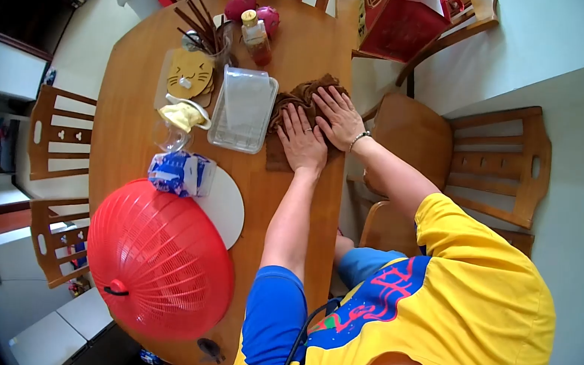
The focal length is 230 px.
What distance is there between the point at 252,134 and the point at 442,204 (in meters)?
0.432

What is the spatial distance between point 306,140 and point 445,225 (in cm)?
35.1

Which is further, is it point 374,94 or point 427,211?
point 374,94

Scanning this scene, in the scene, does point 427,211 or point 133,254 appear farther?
point 133,254

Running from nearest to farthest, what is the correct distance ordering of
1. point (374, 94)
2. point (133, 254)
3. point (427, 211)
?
1. point (427, 211)
2. point (133, 254)
3. point (374, 94)

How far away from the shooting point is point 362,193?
1295 mm

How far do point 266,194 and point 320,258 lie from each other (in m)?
0.217

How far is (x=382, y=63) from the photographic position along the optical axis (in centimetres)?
134.8

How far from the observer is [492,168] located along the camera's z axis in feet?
2.095

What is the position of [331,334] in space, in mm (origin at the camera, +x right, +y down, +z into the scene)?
(49, 206, 256)

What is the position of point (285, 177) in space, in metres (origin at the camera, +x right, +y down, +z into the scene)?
(-0.016, -0.012, 0.553)

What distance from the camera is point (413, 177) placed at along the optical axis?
36.9 centimetres

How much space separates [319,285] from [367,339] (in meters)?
0.377

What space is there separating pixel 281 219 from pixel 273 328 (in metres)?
0.184

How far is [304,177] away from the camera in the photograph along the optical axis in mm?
475

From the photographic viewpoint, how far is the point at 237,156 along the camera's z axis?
22.11 inches

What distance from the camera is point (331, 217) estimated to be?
1.839ft

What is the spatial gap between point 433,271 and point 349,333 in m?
0.137

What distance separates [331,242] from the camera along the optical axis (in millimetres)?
562

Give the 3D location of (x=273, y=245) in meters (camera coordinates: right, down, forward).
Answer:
(-0.028, 0.097, 0.342)

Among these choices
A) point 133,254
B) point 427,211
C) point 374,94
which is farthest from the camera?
point 374,94

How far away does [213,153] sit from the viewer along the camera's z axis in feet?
1.847
